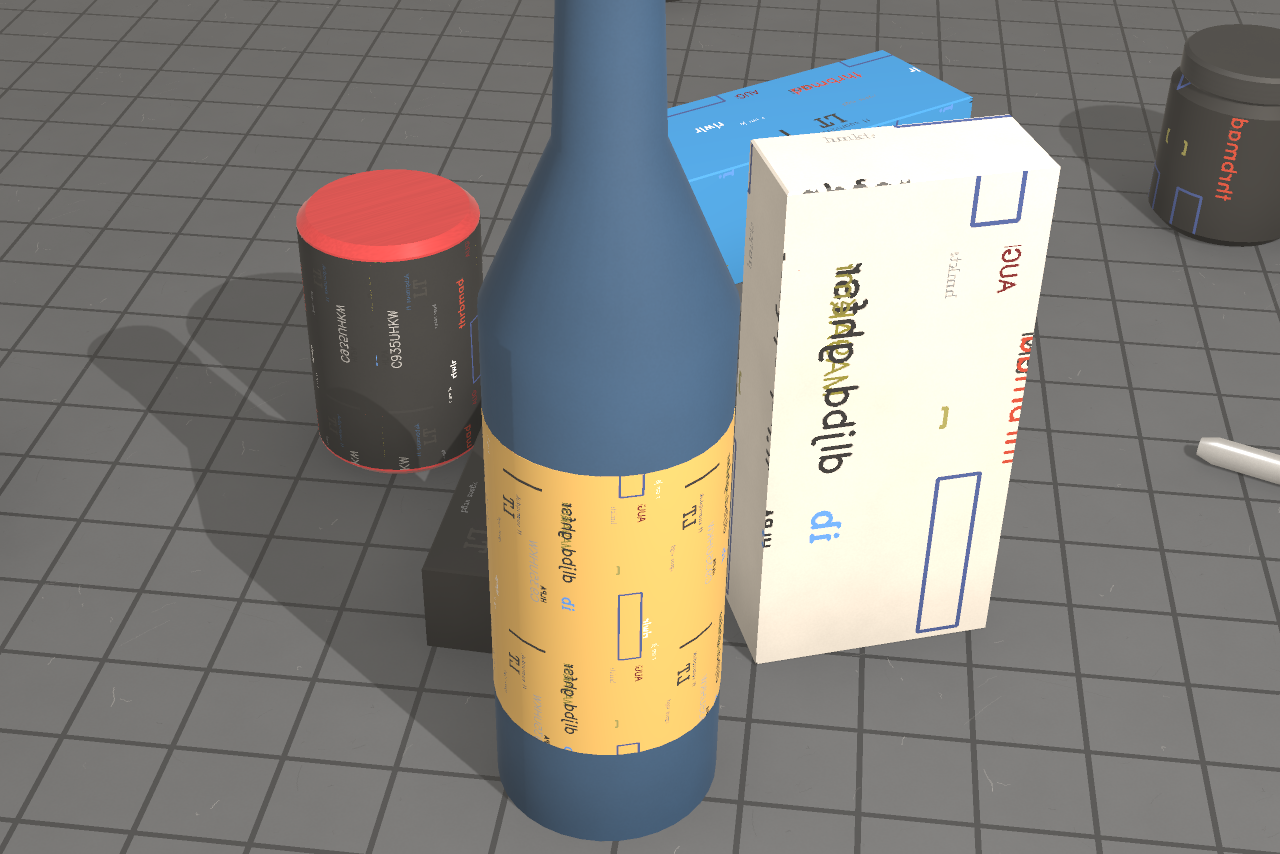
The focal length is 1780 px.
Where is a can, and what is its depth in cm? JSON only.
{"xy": [393, 317], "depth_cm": 70.9}
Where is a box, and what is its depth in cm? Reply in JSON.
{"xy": [881, 378], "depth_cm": 60.0}
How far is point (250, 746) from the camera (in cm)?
62.5
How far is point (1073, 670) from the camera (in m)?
0.663
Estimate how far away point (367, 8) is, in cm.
118.3
